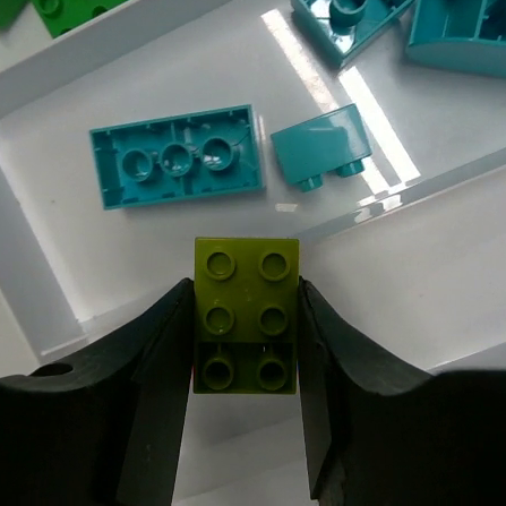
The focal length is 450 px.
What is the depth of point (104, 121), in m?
0.19
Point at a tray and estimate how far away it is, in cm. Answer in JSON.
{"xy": [78, 267], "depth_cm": 20.5}
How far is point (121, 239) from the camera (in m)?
0.20
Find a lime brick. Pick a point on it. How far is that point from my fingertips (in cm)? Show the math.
Where the fingertips would meet: pixel (247, 290), depth: about 14.9 cm
Lime brick: pixel (247, 276), depth: about 13.6 cm
Ahead = object depth - fingertip depth = 13.6 - 14.9 = -1.3 cm
Right of the fingertips: about 0.0 cm
Down from the fingertips: about -0.6 cm
Total distance = sqrt(ahead^2 + right^2 + down^2) = sqrt((-1.3)^2 + 0.0^2 + (-0.6)^2) = 1.4 cm
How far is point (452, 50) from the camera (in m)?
0.15
